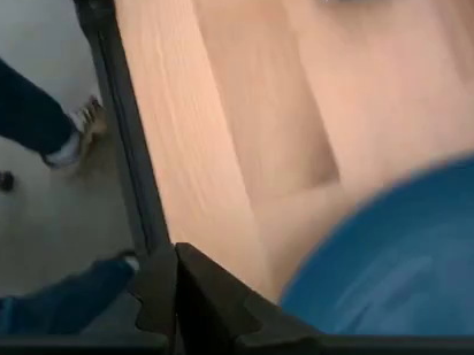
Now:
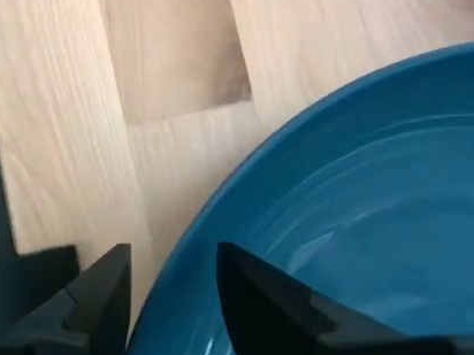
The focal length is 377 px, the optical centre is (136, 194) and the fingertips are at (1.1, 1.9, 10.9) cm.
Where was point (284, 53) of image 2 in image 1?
[364, 149]
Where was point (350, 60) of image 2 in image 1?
[417, 150]
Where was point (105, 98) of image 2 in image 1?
[235, 189]
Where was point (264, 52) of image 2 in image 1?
[348, 149]
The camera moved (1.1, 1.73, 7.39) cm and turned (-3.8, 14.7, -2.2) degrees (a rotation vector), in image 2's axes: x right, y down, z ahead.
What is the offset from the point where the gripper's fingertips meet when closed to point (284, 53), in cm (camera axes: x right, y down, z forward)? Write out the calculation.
Match in image 1: (364, 149)
Lens distortion: small
Without the rotation = (364, 149) rotated by (3.8, -14.7, 2.2) degrees = (251, 136)
Disparity in y = 136 - 53 = 83 px
Pixels from centre = 136 - 194 = -58 px
Depth = (focal length · move down - pixels from centre · move ahead) / disparity = (377 · 1.73 - (-58) · 7.39) / 83 = (652.21 - (-428.62)) / 83 = 1080.83 / 83 = 13.0 cm
Right of the camera = (x - centre x) · depth / focal length = (284 - 136) · 13.0 / 377 = 5.1 cm
Down from the camera = (y - centre y) · depth / focal length = (53 - 194) · 13.0 / 377 = -4.9 cm
Offset = (right, down, depth) - fingertips = (5.1, -4.9, 13.0) - (1.1, 1.9, 10.9) = (4.0, -6.8, 2.1) cm
Would the fingertips close on that exact spot? no
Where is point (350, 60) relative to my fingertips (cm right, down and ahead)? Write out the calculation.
Match in image 1: (417, 150)
Lens distortion: small
Without the rotation = (417, 150) rotated by (3.8, -14.7, 2.2) degrees = (292, 140)
Disparity in y = 140 - 60 = 80 px
Pixels from centre = 140 - 194 = -54 px
Depth = (focal length · move down - pixels from centre · move ahead) / disparity = (377 · 1.73 - (-54) · 7.39) / 80 = (652.21 - (-399.06)) / 80 = 1051.27 / 80 = 13.1 cm
Right of the camera = (x - centre x) · depth / focal length = (350 - 136) · 13.1 / 377 = 7.4 cm
Down from the camera = (y - centre y) · depth / focal length = (60 - 194) · 13.1 / 377 = -4.7 cm
Offset = (right, down, depth) - fingertips = (7.4, -4.7, 13.1) - (1.1, 1.9, 10.9) = (6.3, -6.6, 2.2) cm
Would the fingertips close on that exact spot? no
